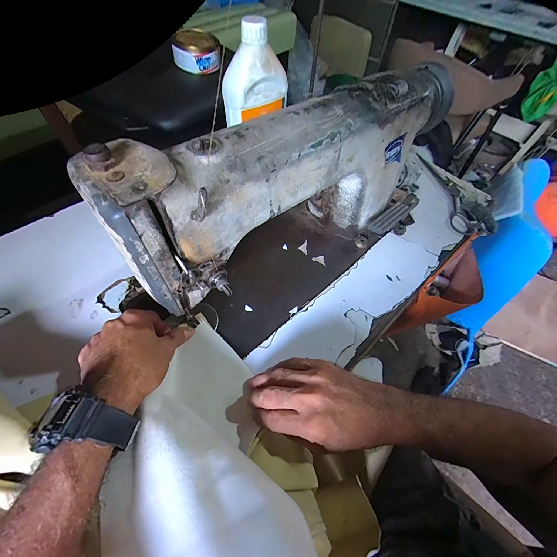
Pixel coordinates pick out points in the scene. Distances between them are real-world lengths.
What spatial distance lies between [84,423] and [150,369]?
0.064m

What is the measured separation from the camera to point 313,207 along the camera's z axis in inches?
19.06

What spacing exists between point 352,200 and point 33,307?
48.7 cm

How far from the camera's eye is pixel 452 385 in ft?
3.525

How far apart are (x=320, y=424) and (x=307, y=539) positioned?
77 millimetres

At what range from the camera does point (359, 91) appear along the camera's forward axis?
28.2 centimetres

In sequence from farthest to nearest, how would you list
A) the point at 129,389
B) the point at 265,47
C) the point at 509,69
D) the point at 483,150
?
the point at 483,150
the point at 509,69
the point at 265,47
the point at 129,389

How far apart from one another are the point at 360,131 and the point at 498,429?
0.360 m

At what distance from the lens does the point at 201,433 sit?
0.806ft

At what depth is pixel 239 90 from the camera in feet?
1.439

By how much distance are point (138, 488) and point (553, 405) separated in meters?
1.536

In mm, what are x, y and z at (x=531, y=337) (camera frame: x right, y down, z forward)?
(1144, 269, 1184)

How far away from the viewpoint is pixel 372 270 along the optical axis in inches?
16.77

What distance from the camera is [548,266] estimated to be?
1.443 meters

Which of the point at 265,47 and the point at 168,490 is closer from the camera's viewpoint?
the point at 168,490

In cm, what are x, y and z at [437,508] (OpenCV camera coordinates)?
(24.1, 34.9, 39.7)

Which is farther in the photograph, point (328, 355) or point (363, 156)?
point (328, 355)

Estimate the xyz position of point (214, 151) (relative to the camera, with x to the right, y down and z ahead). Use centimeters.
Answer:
(-4.8, -9.5, 19.5)

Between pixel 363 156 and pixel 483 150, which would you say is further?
pixel 483 150

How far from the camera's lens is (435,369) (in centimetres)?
109.3

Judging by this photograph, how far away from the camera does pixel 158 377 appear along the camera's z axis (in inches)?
10.32

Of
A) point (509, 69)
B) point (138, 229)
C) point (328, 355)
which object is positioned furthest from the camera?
point (509, 69)

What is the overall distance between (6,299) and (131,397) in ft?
1.038
